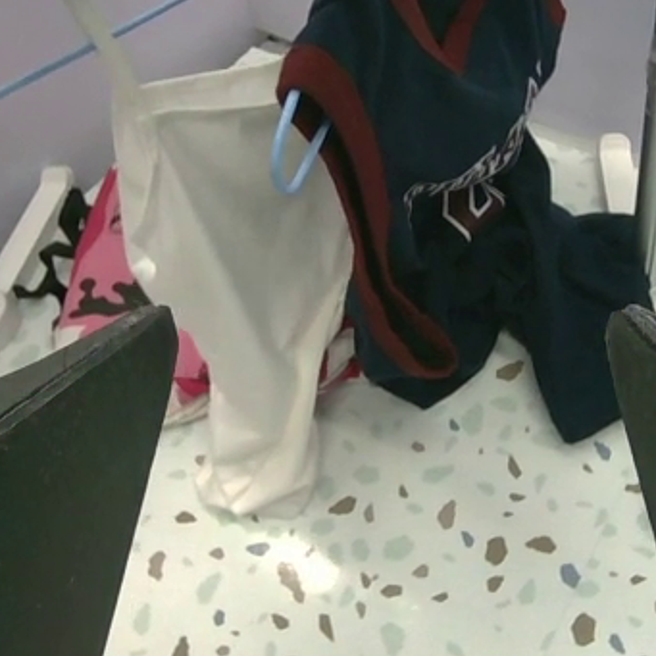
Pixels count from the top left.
Q1. from the fingertips, is the navy garment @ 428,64 under 500 millimetres away
A1. yes

Q2. How big is the sideways gap from the hand to the fabric @ 249,260, and which way? Reply in plain English.
A2. The left/right gap between the gripper fingers and the fabric @ 249,260 measures 84 millimetres to the left.

Q3. From where this photo was taken, how far away is the fabric @ 249,260? Reply in plain English.
A3. The distance between the lens and the fabric @ 249,260 is 442 millimetres.

